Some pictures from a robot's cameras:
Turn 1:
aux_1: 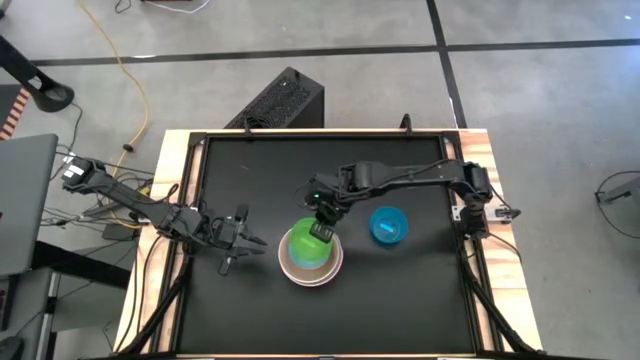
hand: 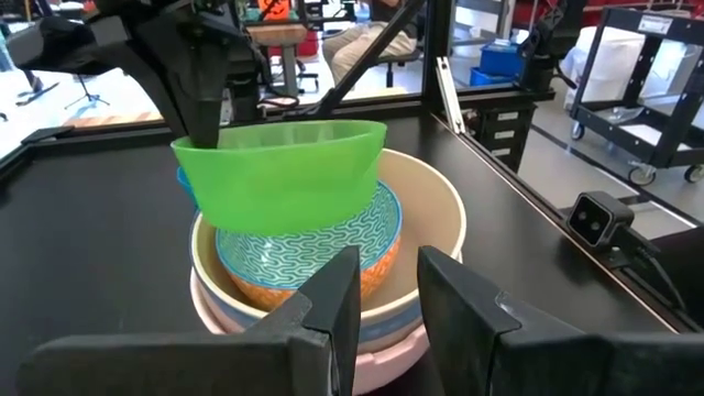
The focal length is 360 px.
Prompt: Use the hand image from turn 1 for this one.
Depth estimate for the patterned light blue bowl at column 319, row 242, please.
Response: 18.5 centimeters

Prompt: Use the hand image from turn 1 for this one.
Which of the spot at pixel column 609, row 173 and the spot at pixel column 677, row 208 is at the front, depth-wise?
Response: the spot at pixel column 677, row 208

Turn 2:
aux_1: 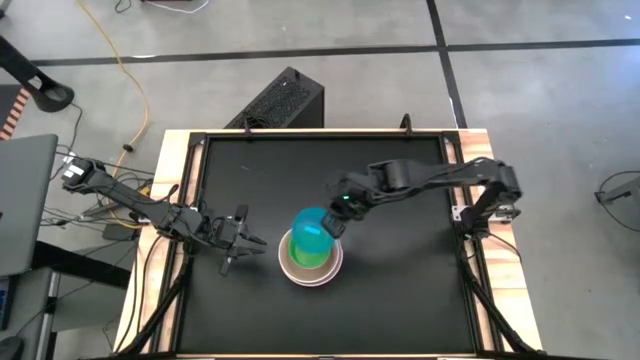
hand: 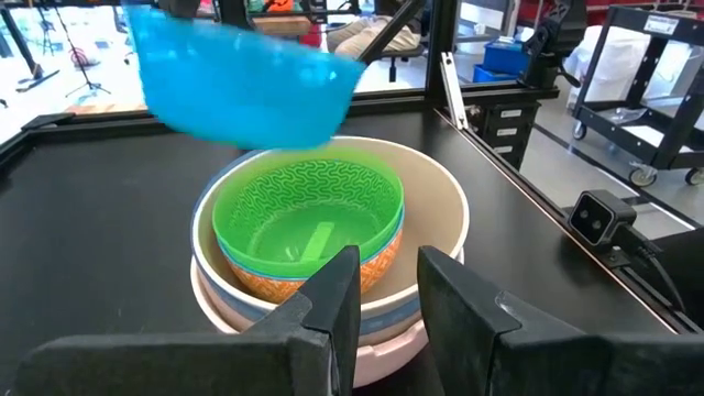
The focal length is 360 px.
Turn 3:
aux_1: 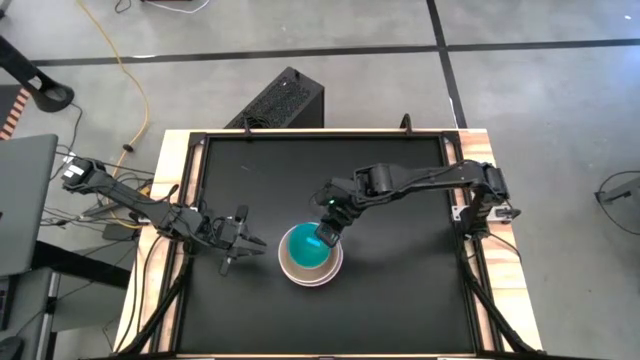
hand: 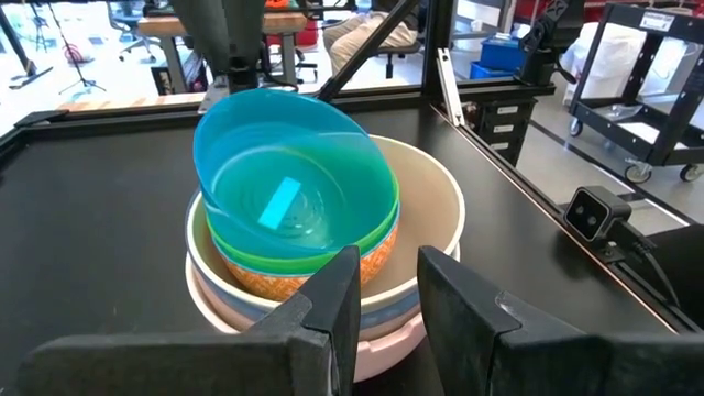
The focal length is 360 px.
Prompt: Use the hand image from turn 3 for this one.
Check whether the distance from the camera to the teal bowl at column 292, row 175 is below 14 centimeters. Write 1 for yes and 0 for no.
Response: 0

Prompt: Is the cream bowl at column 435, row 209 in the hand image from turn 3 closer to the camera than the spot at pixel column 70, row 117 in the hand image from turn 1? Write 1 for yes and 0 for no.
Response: 1

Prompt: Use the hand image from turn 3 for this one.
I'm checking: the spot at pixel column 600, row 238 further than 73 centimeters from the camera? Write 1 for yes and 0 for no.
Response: 0

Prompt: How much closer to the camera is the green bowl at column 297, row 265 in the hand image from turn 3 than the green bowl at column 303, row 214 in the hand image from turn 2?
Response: 8.9 centimeters

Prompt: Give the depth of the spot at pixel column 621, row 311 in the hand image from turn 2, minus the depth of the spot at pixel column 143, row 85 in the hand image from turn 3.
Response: -251.1 centimeters

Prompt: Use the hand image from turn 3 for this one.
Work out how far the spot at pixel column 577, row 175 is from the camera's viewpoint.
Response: 203.0 centimeters

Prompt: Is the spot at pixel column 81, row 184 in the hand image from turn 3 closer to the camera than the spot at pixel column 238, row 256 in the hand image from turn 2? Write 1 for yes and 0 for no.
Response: 0

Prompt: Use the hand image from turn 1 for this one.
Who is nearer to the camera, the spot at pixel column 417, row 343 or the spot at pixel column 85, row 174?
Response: the spot at pixel column 417, row 343

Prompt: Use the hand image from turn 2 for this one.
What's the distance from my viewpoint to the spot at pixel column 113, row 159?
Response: 53.4 centimeters

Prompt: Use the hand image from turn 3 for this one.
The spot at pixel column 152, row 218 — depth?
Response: 40.8 centimeters

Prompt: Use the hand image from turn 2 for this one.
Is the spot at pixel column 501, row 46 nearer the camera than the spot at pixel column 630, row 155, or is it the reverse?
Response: the spot at pixel column 630, row 155

